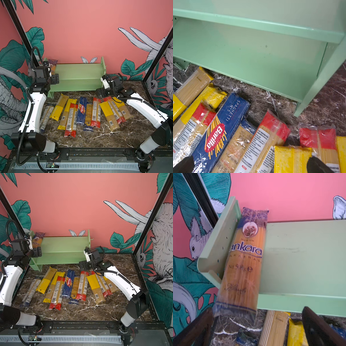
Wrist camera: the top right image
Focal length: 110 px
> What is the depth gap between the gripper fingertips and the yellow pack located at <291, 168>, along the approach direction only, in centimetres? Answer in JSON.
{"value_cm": 10.7}
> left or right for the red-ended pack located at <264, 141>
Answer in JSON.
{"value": "right"}
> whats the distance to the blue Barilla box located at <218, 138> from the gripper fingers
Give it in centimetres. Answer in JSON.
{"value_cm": 26.5}
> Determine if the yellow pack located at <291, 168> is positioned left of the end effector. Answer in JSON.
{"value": false}
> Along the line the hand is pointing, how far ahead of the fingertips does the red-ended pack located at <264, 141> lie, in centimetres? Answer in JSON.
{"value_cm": 15.8}
